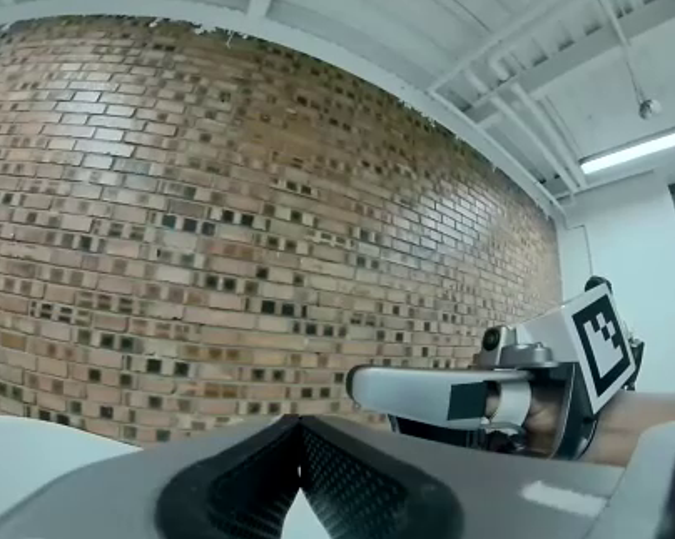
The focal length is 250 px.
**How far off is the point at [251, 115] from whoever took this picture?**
I'd estimate 93.8 cm.

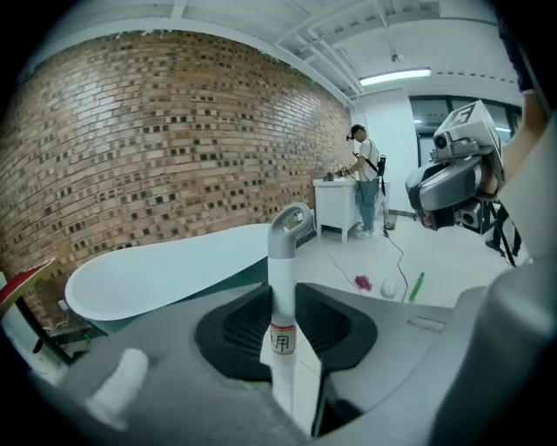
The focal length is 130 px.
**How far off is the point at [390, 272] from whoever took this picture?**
I'd estimate 98.4 cm.

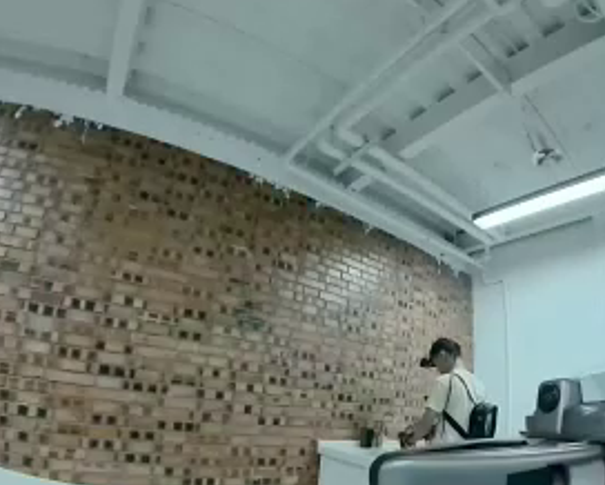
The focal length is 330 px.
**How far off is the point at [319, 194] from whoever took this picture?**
I'd estimate 246.9 cm.

